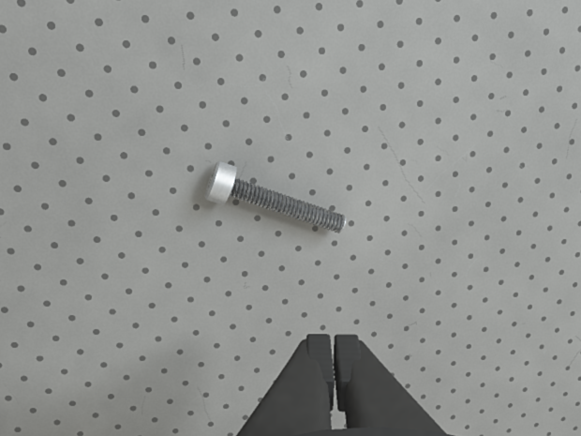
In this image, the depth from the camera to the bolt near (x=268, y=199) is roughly 19.0 centimetres.
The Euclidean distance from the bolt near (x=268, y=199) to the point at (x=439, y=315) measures 10.2 centimetres.
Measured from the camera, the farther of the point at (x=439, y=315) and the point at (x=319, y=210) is the point at (x=439, y=315).
